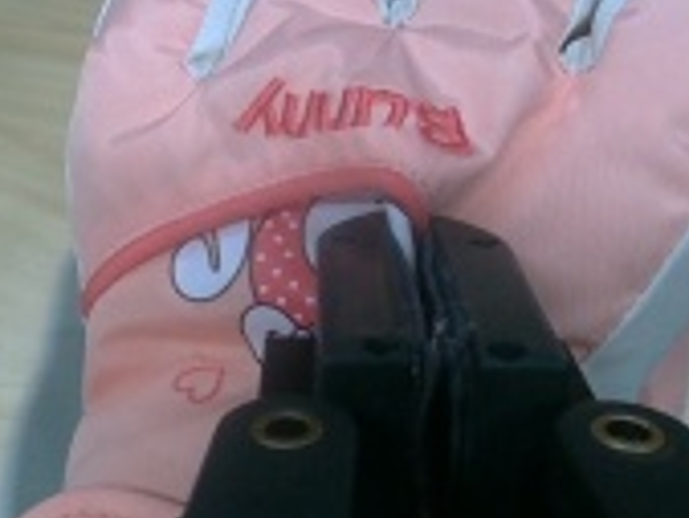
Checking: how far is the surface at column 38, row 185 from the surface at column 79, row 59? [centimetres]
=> About 6.6 cm
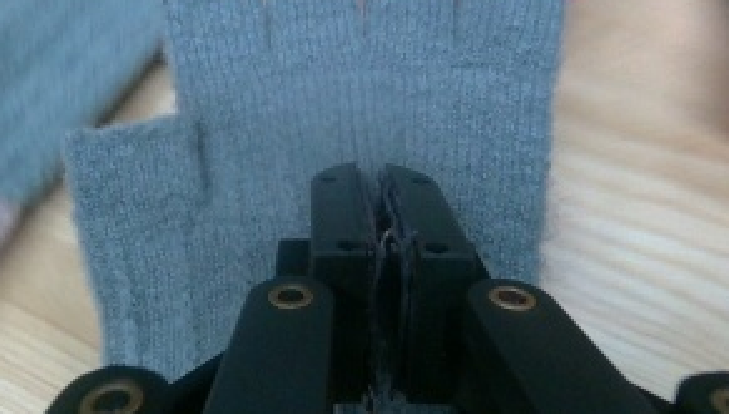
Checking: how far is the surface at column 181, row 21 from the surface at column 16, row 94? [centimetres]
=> About 8.1 cm
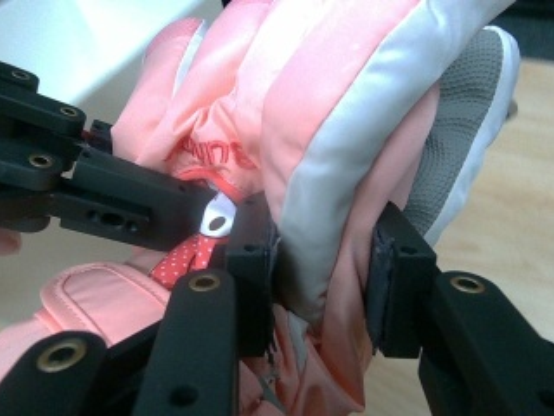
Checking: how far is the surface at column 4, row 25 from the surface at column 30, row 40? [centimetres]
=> About 2.6 cm
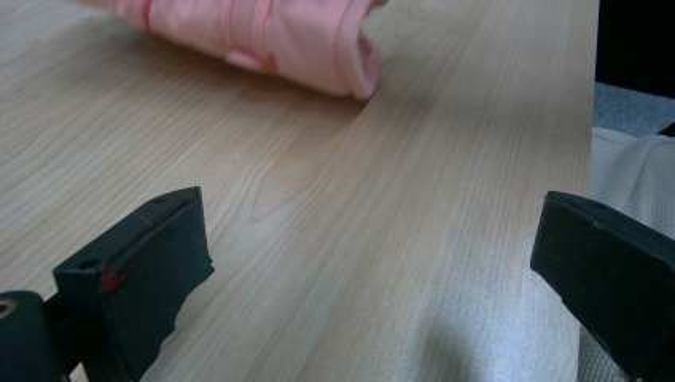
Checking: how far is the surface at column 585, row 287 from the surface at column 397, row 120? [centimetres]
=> About 13.2 cm
